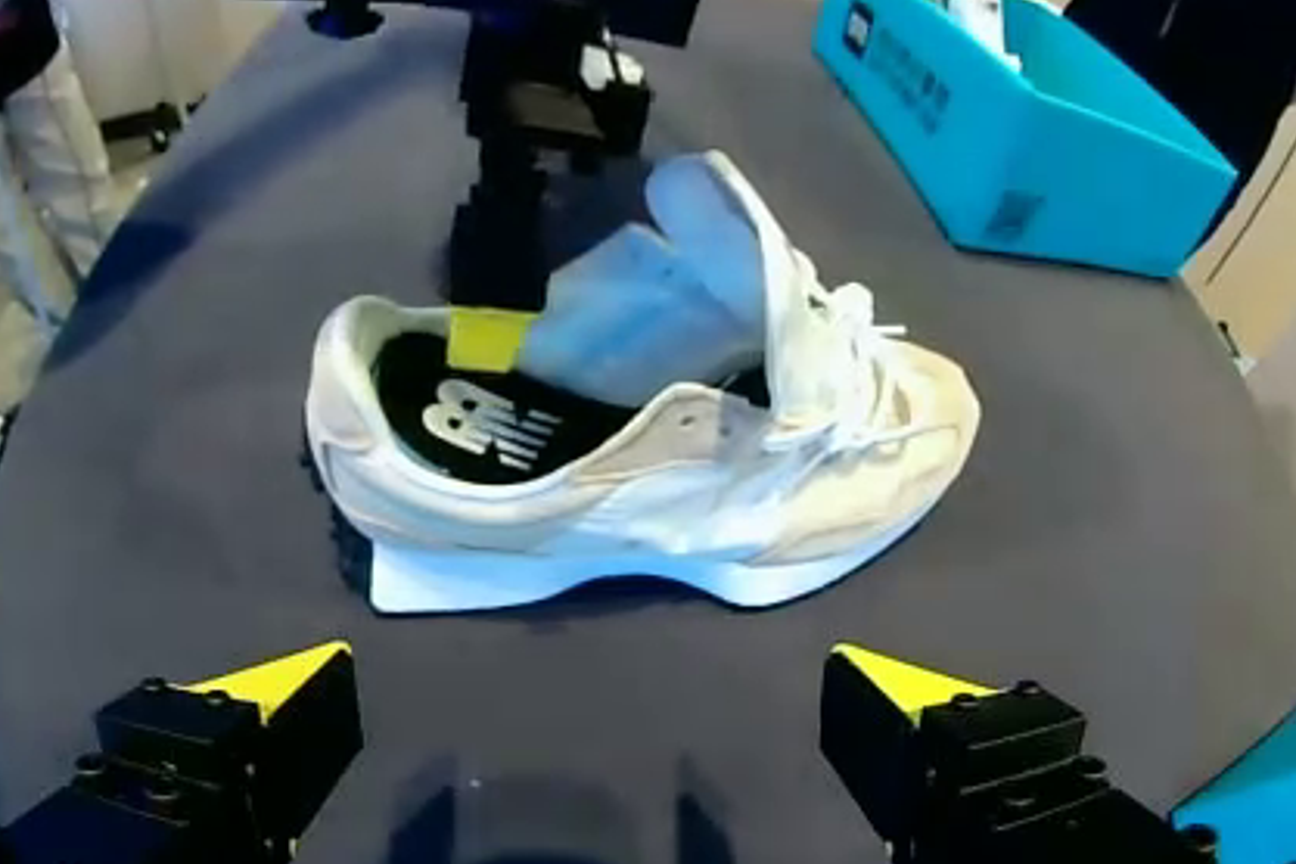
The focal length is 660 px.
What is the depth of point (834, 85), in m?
0.569
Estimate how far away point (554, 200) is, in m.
0.417
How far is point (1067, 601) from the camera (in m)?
0.265
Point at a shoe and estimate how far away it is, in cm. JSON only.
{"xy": [713, 424], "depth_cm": 19.6}
